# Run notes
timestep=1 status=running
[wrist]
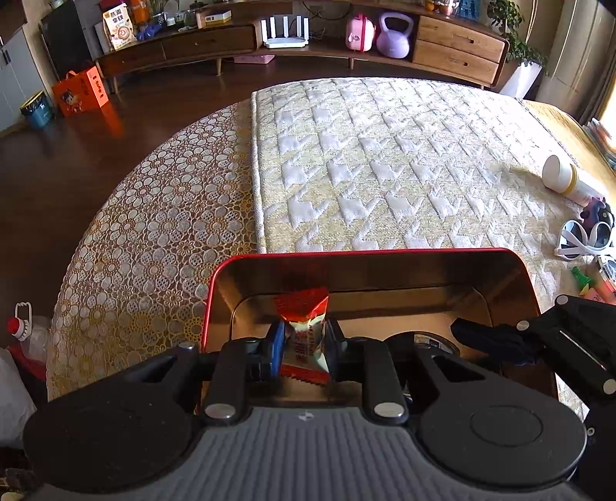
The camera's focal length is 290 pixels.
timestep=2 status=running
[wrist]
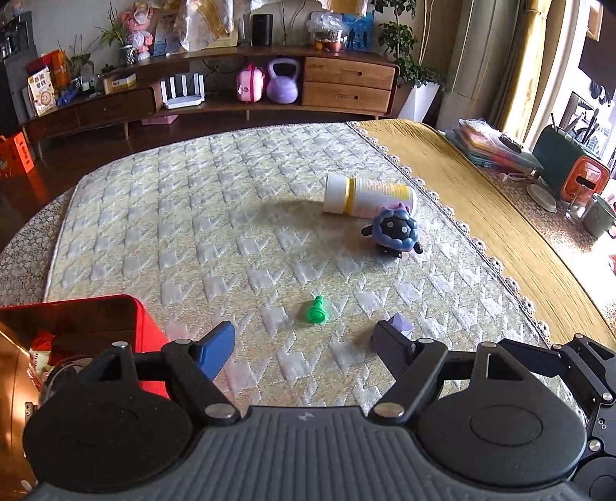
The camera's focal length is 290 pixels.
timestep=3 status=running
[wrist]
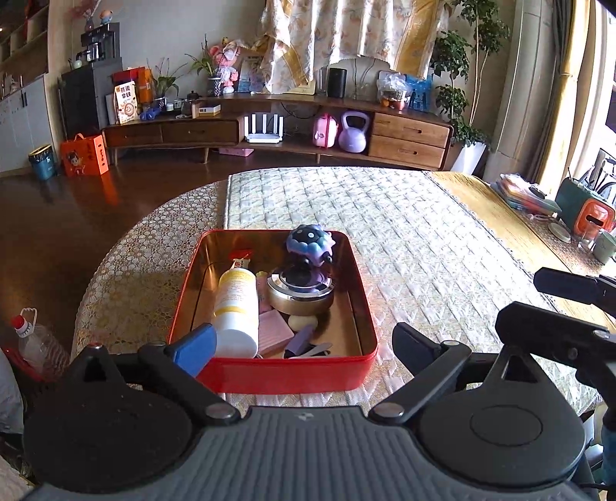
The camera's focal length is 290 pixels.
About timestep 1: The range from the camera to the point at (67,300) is 19.8 cm.
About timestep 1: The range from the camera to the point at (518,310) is 13.9 cm.
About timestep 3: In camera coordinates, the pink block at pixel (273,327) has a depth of 29.5 cm.
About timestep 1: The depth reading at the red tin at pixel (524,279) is 13.4 cm.
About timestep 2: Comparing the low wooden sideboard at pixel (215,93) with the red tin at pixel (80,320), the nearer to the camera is the red tin.
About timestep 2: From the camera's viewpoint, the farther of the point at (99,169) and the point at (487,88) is the point at (487,88).
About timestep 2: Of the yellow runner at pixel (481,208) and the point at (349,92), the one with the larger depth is the point at (349,92).
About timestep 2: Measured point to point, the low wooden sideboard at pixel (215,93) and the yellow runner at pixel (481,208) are 169.2 cm apart.
